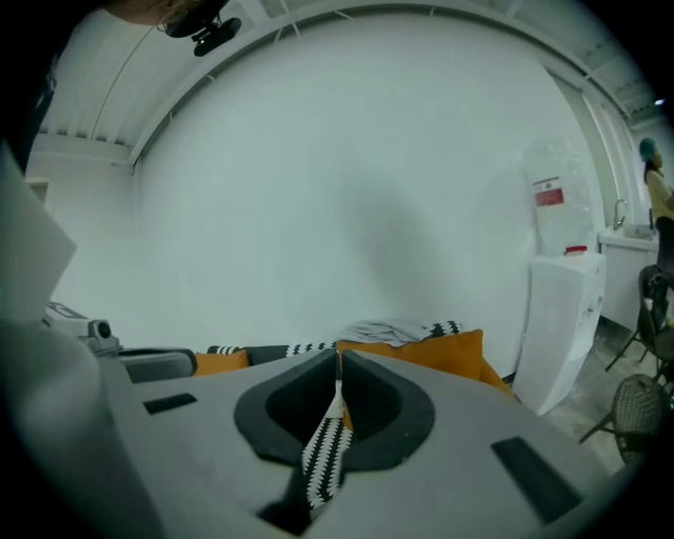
**quick check: the point at (190, 268) or the point at (265, 281) closer to cam?**
The point at (265, 281).

**how much behind the point at (318, 339) is the point at (193, 316)**
Approximately 7.6 inches.

**Can you tell me whether the point at (425, 290) or the point at (289, 284) is closer to the camera?**
The point at (425, 290).

**Estimate depth: the point at (289, 348).**
Approximately 29.3 inches.

